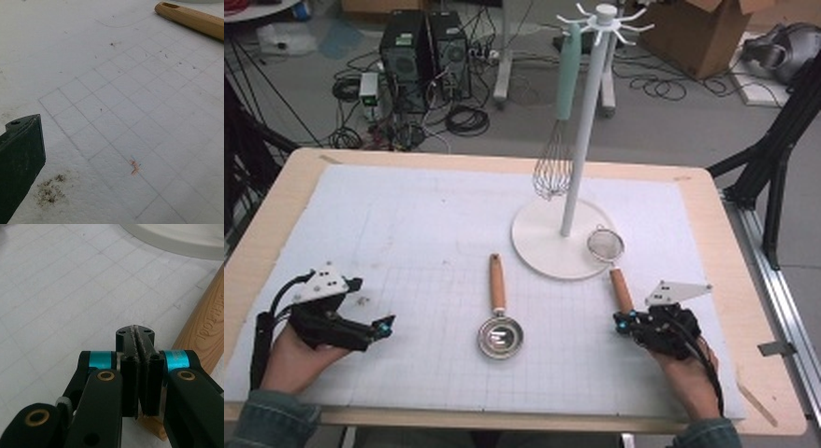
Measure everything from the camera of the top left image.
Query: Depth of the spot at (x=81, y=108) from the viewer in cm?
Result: 16.8
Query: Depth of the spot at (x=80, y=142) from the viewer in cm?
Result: 15.0
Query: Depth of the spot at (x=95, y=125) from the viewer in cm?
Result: 15.8
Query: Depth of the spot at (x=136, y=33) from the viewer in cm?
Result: 23.2
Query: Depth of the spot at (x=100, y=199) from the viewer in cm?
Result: 12.6
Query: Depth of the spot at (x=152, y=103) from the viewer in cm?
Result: 17.1
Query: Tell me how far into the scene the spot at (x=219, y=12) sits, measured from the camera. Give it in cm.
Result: 26.3
